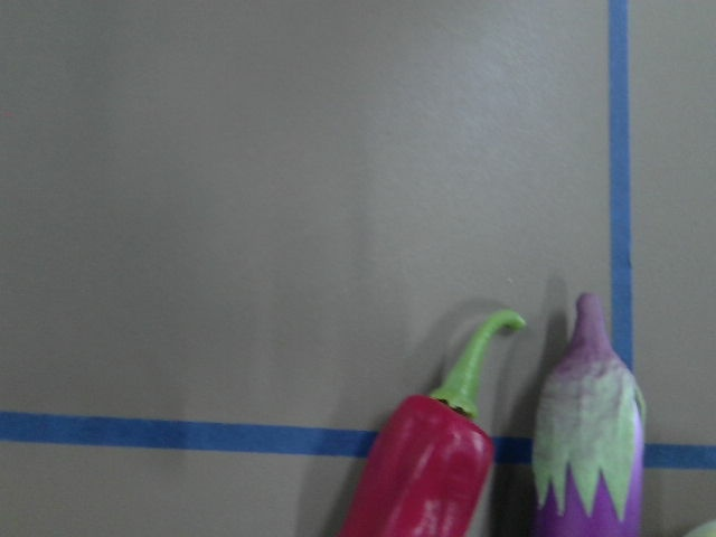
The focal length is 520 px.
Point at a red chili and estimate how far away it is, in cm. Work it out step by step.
Location: (426, 470)
Opposite edges: (395, 412), (493, 449)
Size in pixels = √((493 − 395)² + (449 − 412)²) = 105 px
Real size ≈ 3.5 cm
Depth = focal length × real size / size in pixels = 520 × 3.5 / 105 = 17.3 cm
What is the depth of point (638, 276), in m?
0.227
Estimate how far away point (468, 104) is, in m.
0.225
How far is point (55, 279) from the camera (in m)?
0.188
